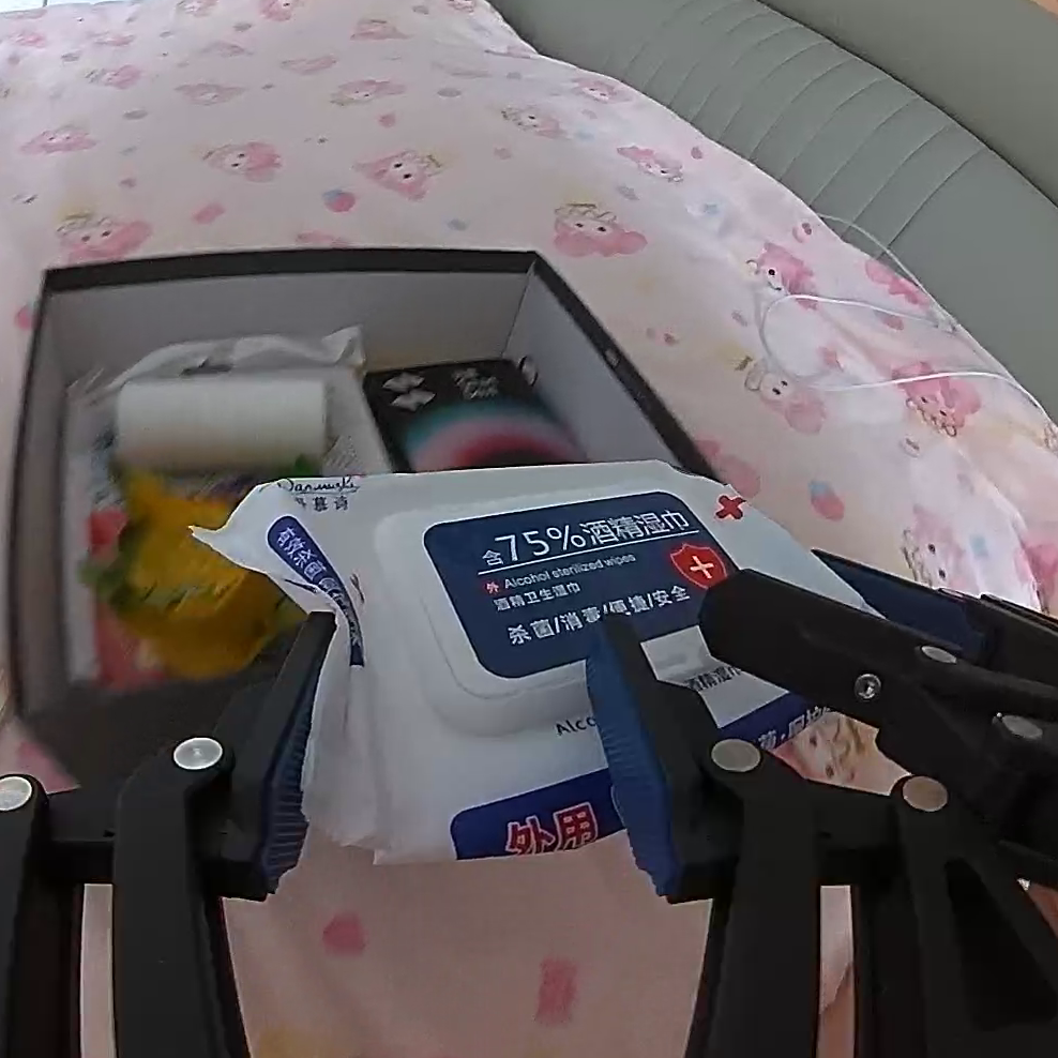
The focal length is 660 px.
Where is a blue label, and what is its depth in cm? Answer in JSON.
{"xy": [529, 583], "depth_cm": 13.7}
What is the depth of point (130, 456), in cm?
28.4
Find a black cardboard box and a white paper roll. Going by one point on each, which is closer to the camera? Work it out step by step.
Black cardboard box: pixel (422, 306), depth ~ 39.6 cm
White paper roll: pixel (178, 423), depth ~ 28.9 cm
Comparison: 28.9 < 39.6
Closer to the camera: white paper roll
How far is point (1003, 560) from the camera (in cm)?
38.2
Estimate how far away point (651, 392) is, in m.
0.328
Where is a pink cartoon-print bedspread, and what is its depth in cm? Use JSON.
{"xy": [410, 1008], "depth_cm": 18.8}
